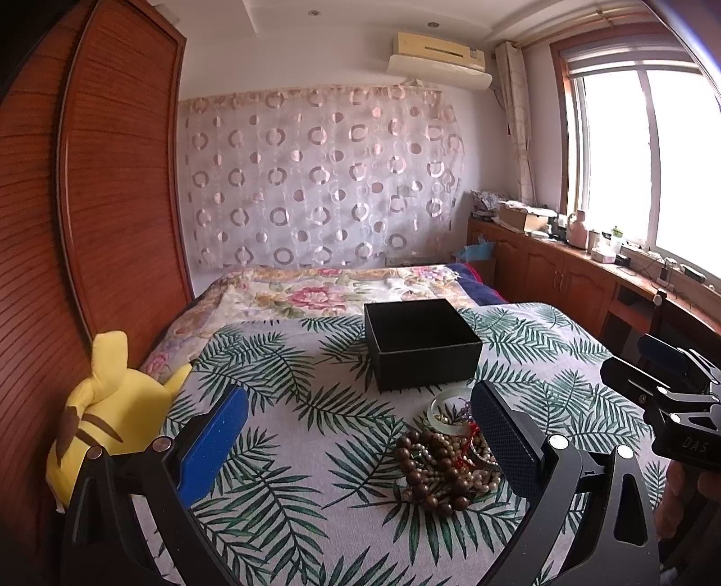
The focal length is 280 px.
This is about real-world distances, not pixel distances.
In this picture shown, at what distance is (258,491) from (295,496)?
0.034 meters

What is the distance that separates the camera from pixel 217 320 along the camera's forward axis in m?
0.958

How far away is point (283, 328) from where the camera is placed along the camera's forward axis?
0.457 metres

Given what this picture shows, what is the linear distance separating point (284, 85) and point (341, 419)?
233.3cm

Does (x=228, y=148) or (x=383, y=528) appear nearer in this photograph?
(x=383, y=528)

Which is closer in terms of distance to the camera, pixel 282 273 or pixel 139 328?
pixel 139 328

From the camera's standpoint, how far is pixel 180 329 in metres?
0.868

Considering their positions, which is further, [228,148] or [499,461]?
[228,148]

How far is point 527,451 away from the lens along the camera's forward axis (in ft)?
0.205

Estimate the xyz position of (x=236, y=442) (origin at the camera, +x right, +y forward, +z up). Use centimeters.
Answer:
(-12.8, 24.3, -14.1)

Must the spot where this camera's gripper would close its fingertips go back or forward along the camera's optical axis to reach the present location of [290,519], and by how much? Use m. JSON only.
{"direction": "forward", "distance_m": 0.043}

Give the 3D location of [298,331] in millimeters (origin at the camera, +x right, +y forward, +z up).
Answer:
(-101, 450, -40)

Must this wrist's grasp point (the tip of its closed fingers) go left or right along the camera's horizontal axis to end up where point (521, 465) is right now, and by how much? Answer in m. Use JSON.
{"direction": "right", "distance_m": 0.049}

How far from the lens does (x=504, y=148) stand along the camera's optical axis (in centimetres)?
195.4

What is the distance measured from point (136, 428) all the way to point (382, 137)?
2253 millimetres

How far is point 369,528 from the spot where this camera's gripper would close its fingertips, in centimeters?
14.6

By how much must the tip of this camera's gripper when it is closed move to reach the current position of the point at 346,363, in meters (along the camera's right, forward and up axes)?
(-0.018, 0.240, -0.041)

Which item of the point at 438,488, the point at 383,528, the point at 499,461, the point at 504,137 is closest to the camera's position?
the point at 499,461

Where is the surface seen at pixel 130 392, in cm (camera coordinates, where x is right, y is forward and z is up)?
(-48.6, 41.5, -18.2)

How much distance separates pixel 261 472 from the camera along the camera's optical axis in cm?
21.5

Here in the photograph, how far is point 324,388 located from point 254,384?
3.63 inches

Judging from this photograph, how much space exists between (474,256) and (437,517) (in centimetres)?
197.6

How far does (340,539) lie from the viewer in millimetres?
159

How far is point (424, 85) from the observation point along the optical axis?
5.610 ft

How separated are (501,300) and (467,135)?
1632 millimetres

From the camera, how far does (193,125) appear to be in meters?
1.565

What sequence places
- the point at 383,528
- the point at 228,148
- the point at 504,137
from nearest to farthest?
the point at 383,528, the point at 228,148, the point at 504,137
